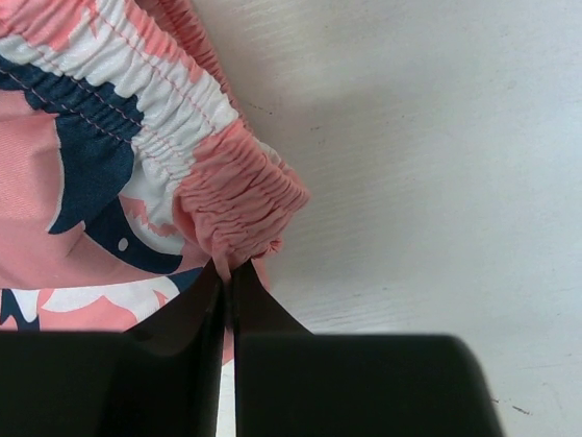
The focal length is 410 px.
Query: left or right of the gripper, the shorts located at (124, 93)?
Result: Should be left.
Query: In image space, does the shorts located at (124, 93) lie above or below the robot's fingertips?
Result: In the picture, the shorts located at (124, 93) is above the robot's fingertips.
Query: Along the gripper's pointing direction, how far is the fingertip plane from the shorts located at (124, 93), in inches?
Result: It's 0.5 inches.
